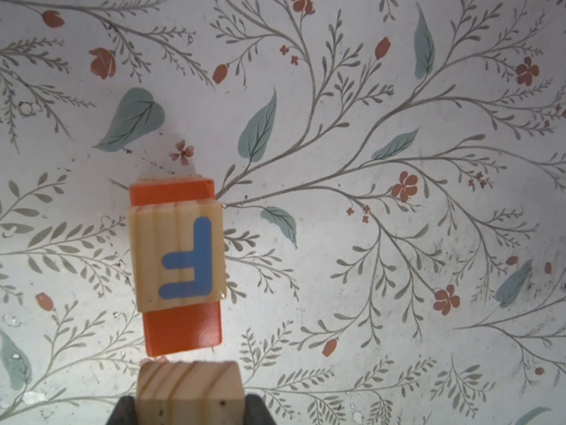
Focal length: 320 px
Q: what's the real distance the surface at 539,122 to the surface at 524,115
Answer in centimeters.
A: 1.2 cm.
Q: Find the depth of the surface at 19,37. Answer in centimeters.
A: 11.1 cm.
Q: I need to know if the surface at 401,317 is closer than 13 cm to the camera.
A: No.
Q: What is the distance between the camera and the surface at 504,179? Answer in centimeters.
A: 23.3 cm.
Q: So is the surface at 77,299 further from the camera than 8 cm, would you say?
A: Yes.
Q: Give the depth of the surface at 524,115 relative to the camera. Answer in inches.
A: 9.1 in.
